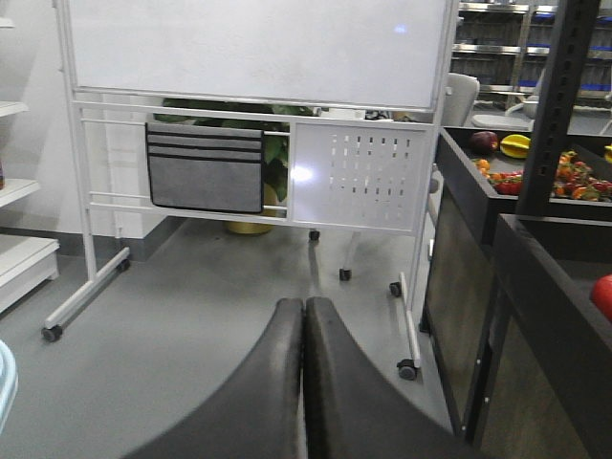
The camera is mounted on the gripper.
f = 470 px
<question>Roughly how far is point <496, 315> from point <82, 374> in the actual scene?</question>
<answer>About 1.23 m.</answer>
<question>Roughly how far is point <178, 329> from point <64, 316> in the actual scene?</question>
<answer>About 0.40 m.</answer>
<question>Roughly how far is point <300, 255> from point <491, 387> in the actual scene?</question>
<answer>About 1.45 m.</answer>
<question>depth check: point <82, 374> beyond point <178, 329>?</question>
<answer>Nope.</answer>
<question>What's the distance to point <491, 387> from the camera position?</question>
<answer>About 0.95 m.</answer>
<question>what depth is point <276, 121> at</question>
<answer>About 1.54 m.</answer>
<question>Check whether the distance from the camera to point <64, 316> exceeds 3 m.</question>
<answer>Nope.</answer>
